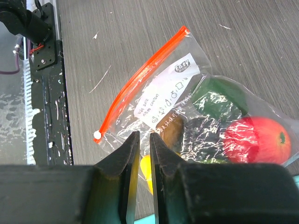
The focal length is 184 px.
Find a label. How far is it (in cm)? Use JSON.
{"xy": [166, 91], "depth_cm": 29.7}
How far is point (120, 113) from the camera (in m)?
0.320
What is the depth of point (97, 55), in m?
0.434
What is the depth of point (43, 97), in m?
0.460
